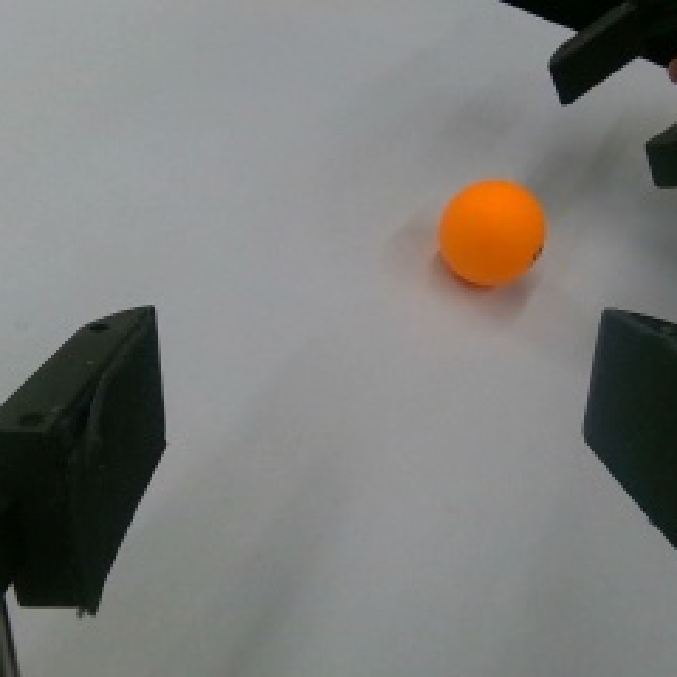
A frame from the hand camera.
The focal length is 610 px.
[request] The smooth orange ball — depth in cm?
[reply] 22.2
[request] Set the gripper width for the smooth orange ball: how wide is it in cm?
[reply] 3.9
